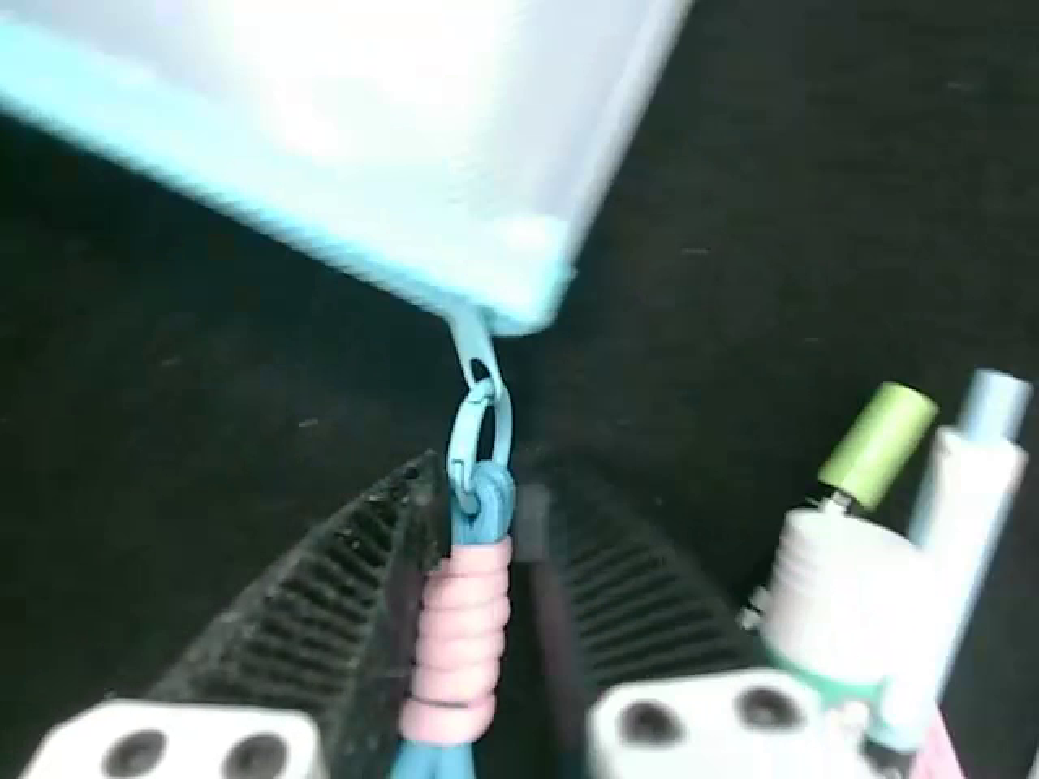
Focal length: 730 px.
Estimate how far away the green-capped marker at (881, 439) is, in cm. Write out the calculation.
True size ≈ 2.6 cm
Edge pixels: (844, 493), (916, 390)
Size in the image = sqrt((916 - 844)^2 + (493 - 390)^2) = 126 px
Depth = focal length * true size / size in the image = 730 * 2.6 / 126 = 15.1 cm
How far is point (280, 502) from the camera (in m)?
0.13
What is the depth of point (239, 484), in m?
0.13
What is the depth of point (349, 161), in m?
0.14
